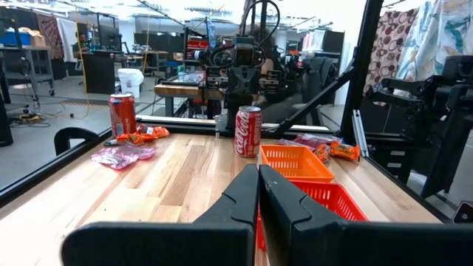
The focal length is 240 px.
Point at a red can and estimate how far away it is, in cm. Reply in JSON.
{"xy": [248, 120], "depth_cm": 58.4}
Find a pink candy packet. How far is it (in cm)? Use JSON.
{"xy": [117, 157], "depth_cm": 56.2}
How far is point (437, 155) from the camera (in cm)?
219.1
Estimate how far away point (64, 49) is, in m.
4.82
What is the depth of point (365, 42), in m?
0.68
